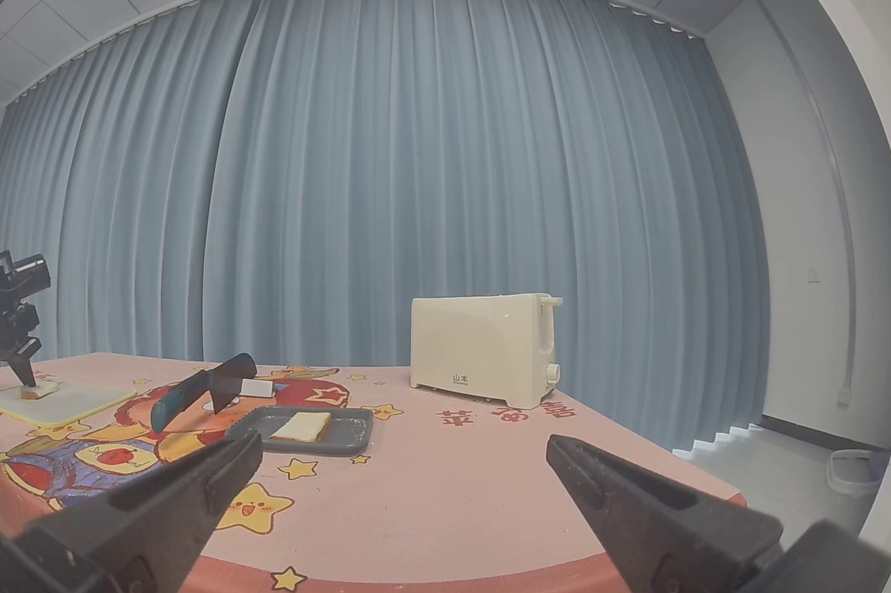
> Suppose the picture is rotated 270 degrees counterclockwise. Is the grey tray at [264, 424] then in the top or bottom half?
top
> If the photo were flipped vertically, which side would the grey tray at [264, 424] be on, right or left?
left
